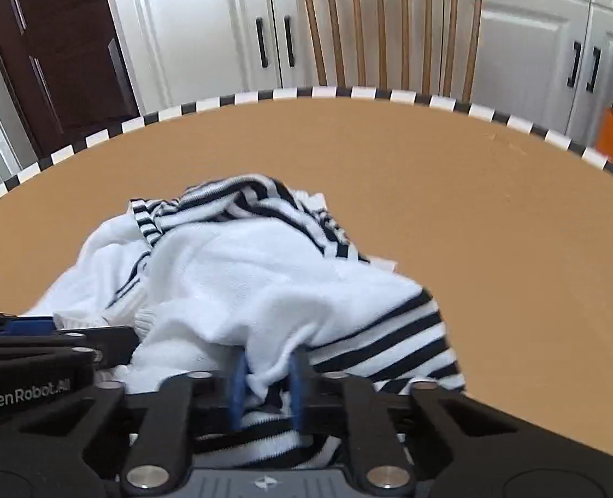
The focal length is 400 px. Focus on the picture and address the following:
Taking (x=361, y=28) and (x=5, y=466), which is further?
(x=361, y=28)

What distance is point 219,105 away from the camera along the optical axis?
1.468 feet

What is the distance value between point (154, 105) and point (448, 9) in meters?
0.84

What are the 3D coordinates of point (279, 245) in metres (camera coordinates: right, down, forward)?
(-0.013, -0.002, 0.199)

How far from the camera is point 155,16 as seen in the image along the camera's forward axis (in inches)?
35.39

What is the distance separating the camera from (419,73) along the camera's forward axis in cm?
90.0

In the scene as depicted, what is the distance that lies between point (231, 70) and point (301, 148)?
2.534 feet

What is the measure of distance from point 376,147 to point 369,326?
0.748ft

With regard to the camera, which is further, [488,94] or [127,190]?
[488,94]

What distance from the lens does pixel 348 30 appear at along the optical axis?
85.0 centimetres

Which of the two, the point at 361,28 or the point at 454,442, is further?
the point at 361,28

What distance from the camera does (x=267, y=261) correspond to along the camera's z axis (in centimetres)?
18.1

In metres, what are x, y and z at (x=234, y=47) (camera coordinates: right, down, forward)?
(-0.177, -0.528, 0.962)

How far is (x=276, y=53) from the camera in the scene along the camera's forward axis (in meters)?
0.97

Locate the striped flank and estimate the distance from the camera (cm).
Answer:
[392, 348], 17.7 cm

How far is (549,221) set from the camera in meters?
0.28

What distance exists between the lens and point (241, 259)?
18.5 centimetres

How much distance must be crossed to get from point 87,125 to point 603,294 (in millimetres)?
1964
